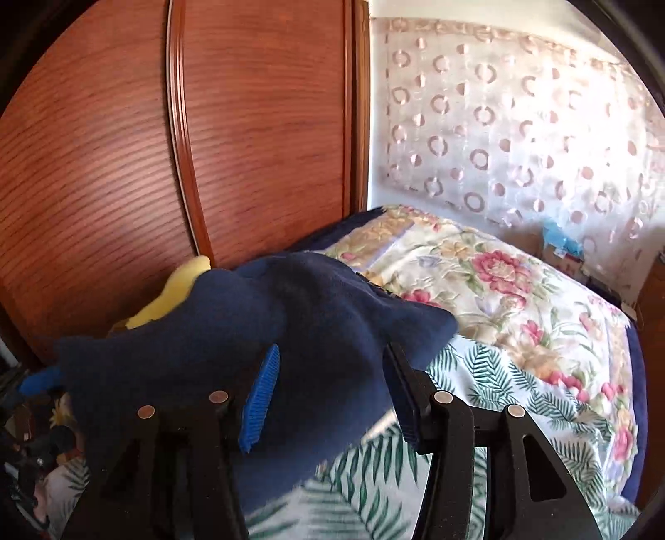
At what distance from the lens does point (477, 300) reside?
0.67m

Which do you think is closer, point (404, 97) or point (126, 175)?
point (126, 175)

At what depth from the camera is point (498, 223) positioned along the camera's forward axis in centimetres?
145.6

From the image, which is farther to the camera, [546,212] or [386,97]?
[386,97]

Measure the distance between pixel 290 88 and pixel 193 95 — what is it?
1.130ft

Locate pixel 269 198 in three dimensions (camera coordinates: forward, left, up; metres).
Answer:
(0.865, 0.217, 0.302)

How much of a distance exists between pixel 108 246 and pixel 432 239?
1078mm

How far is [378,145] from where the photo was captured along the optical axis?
1845mm

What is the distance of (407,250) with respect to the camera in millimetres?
853

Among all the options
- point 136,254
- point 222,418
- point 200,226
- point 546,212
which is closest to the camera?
point 222,418

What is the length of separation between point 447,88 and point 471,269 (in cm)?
134.4

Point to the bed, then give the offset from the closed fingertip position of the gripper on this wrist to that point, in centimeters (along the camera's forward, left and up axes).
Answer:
(520, 374), offset (30.2, -40.8, -15.7)

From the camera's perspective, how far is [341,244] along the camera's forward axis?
0.85m

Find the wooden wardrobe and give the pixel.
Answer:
[104,166]

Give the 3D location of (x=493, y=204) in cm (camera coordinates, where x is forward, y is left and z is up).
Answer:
(143.3, -107.3, 53.0)

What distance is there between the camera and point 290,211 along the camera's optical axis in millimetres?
962

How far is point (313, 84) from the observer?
2.438 feet

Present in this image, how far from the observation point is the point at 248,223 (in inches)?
33.33

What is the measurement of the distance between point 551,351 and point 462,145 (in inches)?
56.79
